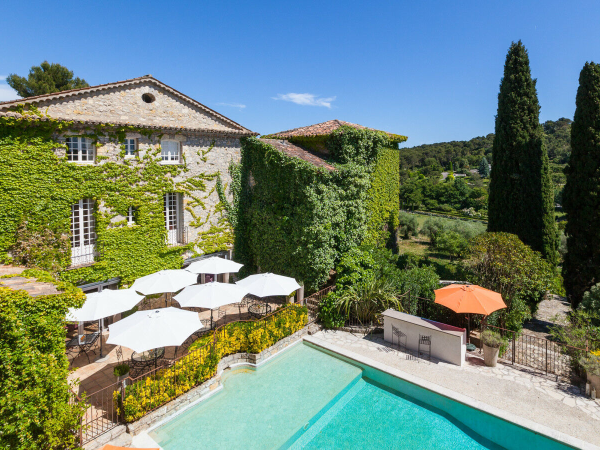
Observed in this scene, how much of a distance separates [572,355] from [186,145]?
18.8 meters

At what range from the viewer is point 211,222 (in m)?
19.3

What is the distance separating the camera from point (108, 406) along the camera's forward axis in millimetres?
10092

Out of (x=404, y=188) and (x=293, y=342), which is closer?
(x=293, y=342)

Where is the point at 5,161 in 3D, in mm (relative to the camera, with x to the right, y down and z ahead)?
(-10701, -2320, 13459)

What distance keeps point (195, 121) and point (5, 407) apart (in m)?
14.3

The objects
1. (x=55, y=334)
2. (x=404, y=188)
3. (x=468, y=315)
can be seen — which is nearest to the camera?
(x=55, y=334)

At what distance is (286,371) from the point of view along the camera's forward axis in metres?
12.1

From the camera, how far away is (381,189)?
21.9m

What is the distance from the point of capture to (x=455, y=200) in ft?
233

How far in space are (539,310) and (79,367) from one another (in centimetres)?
2370

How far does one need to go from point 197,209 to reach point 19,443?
12.2 m

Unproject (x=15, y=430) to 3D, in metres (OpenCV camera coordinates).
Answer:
(-5.86, 4.27, 7.60)

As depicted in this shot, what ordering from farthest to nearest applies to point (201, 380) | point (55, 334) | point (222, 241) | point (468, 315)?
point (222, 241) → point (468, 315) → point (201, 380) → point (55, 334)

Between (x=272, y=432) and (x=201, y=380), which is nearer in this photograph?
(x=272, y=432)

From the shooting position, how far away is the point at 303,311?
15.0m

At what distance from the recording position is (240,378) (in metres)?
11.8

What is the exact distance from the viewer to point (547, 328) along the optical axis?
17.1m

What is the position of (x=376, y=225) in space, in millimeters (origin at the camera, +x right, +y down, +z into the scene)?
(5008, 46, 21677)

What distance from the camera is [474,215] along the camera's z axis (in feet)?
198

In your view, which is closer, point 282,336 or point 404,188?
point 282,336

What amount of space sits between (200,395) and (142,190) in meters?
9.99

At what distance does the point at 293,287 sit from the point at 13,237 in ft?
35.3
